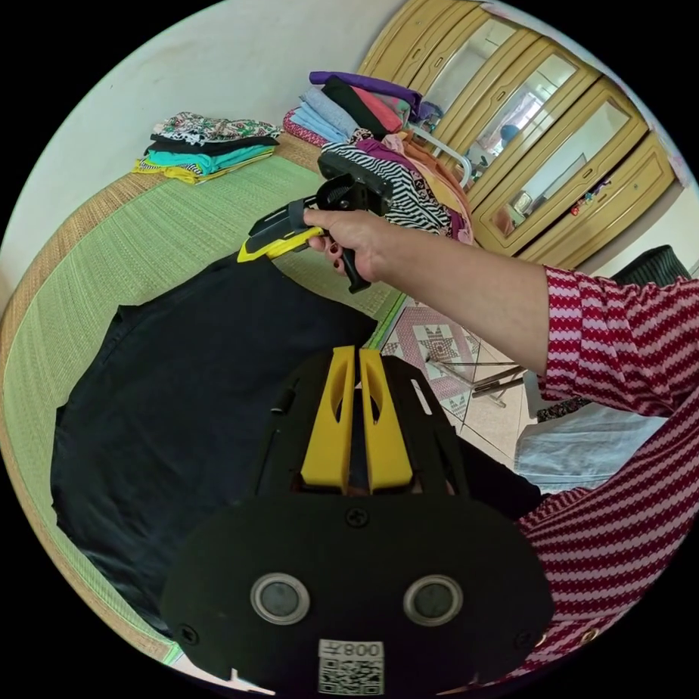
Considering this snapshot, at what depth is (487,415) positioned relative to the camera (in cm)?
129.6

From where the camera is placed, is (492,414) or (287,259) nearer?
(287,259)

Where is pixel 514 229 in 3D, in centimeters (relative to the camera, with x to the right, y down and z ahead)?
(121.1, -90.8, 113.8)

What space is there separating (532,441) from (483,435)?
0.744 m

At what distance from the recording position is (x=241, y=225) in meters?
0.408

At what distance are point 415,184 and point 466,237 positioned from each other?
33.0cm

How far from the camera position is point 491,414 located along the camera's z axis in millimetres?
1318

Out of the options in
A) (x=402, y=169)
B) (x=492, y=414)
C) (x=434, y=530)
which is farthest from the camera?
(x=492, y=414)

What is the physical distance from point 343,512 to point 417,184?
0.990 metres

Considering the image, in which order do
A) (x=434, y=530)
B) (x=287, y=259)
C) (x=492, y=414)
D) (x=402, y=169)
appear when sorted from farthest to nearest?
(x=492, y=414) > (x=402, y=169) > (x=287, y=259) > (x=434, y=530)

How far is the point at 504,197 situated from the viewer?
1004 millimetres

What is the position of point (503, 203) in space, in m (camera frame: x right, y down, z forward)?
(1.073, -1.054, 1.051)

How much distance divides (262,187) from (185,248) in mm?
321

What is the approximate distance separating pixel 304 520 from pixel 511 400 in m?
2.017

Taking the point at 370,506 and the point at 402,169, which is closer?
the point at 370,506

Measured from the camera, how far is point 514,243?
46.51 inches

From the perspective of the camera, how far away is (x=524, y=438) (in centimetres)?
60.9

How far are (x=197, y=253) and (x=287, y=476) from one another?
0.466m

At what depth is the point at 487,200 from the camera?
114.5 cm

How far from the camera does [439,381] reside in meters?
1.225

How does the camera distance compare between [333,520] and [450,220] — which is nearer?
[333,520]

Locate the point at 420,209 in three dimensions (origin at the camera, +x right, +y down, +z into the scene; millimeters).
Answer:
(250, -511, 651)

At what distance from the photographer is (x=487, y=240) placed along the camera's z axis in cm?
131.7
